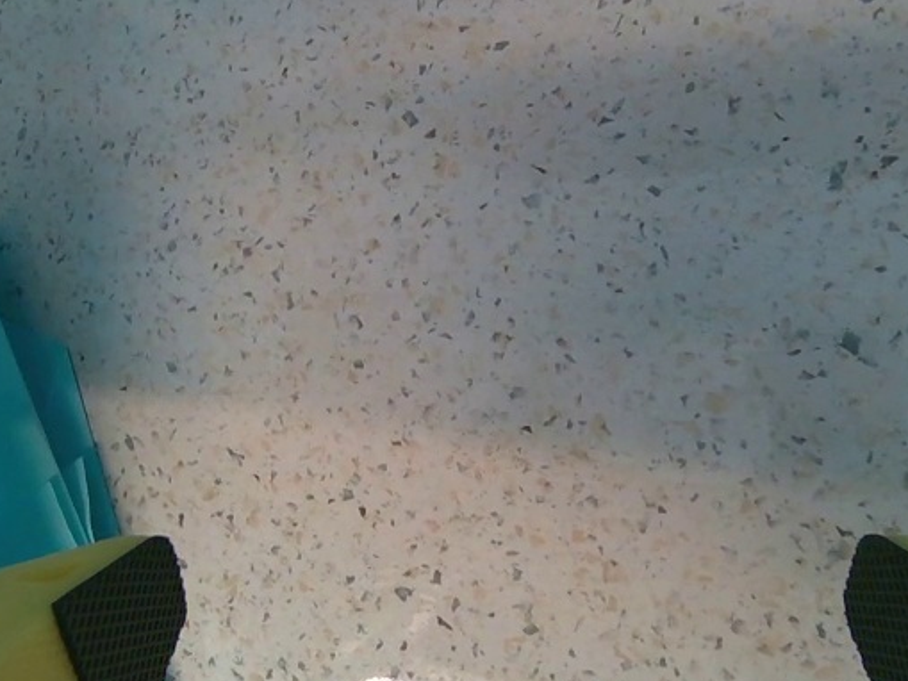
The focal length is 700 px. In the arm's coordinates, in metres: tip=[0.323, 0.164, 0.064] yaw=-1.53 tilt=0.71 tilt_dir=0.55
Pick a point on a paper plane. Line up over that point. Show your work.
Paper plane: pixel (2, 434)
Spot straight below the gripper: (617, 516)
Offset right in the image ≈ -0.166 m
Offset up in the image ≈ 0.018 m
Image right, in the arm's axes = (cos(yaw), sin(yaw)) = (cos(-1.53), sin(-1.53)) = (0.041, -0.999)
Image up, in the arm's axes = (-sin(yaw), cos(yaw)) = (0.999, 0.041)
Move = offset right * image right + offset up * image up = -0.166 * (0.041, -0.999) + 0.018 * (0.999, 0.041) = (0.011, 0.167) m
Goal = tip + move = (0.323, 0.164) + (0.011, 0.167) = (0.334, 0.331) m
Length of the move = sqrt(0.011^2 + 0.167^2) = 0.167 m
Already lined up (within 0.02 m)? 0.167 >= 0.02, so no
